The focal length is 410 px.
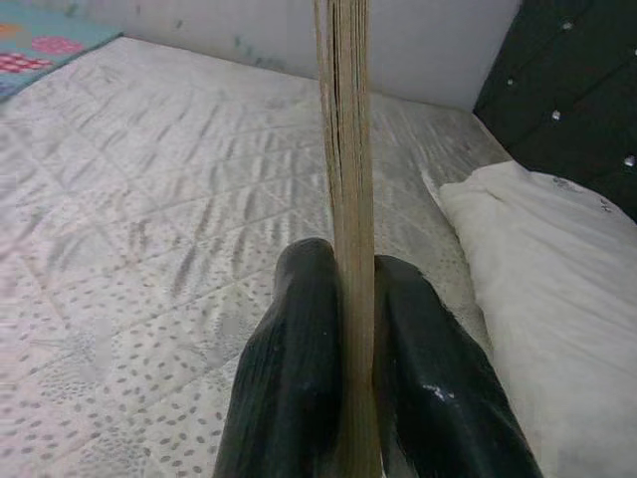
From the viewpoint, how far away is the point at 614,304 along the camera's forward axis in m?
0.473

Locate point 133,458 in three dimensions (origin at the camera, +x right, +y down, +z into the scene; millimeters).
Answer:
(-173, 204, 377)

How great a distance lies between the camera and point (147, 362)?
0.451 m

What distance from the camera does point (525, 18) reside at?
120.8 cm

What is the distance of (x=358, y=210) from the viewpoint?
0.077 m

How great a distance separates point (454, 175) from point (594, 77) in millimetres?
374

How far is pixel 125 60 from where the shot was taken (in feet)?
3.717

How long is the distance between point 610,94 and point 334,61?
3.471 feet

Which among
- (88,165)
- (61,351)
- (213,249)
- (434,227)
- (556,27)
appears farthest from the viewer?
(556,27)

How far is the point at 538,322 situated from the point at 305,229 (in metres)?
0.383

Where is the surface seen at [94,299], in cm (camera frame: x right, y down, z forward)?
(-28.0, 7.4, 50.0)

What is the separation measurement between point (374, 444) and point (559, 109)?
46.21 inches

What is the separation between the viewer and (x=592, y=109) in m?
0.922

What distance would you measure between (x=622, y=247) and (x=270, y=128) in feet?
2.442

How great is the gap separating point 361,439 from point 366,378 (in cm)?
1.2

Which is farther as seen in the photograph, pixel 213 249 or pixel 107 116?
pixel 107 116

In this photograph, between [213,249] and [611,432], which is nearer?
[611,432]

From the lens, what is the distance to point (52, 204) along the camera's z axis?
616mm

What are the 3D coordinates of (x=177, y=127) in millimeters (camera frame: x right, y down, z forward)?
(-313, -244, 888)

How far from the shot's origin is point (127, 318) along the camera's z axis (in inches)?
19.30

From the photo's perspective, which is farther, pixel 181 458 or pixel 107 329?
pixel 107 329

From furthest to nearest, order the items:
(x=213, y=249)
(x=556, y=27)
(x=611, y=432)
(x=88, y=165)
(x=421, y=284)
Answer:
(x=556, y=27)
(x=88, y=165)
(x=213, y=249)
(x=611, y=432)
(x=421, y=284)

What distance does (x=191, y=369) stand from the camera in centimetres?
45.7
